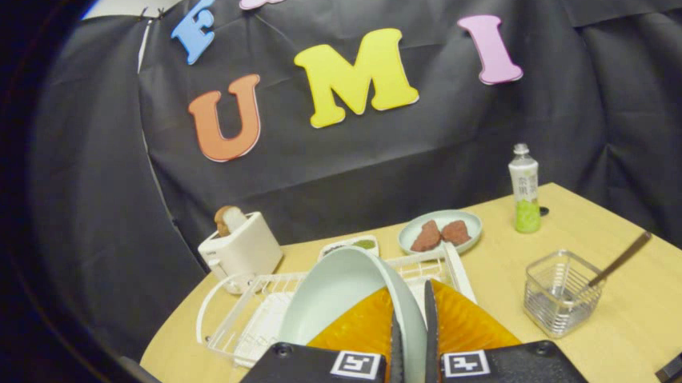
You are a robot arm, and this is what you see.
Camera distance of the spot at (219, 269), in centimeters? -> 55.6cm
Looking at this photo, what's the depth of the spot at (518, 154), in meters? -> 0.426m
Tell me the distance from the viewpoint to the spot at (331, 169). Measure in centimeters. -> 83.8cm
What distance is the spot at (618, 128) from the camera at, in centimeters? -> 49.1cm
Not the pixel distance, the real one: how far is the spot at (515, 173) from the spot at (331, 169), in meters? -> 0.555m
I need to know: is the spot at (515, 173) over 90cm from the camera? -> no
